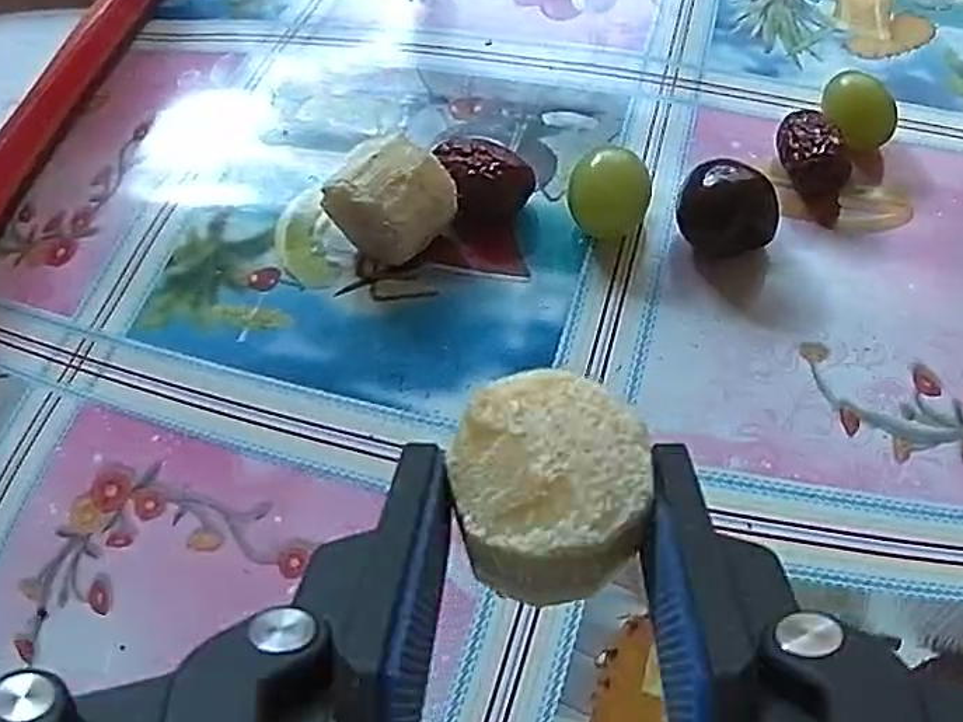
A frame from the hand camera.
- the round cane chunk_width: 1.0in
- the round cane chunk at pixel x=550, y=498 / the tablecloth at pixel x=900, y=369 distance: 5.5in
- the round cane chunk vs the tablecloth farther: the tablecloth
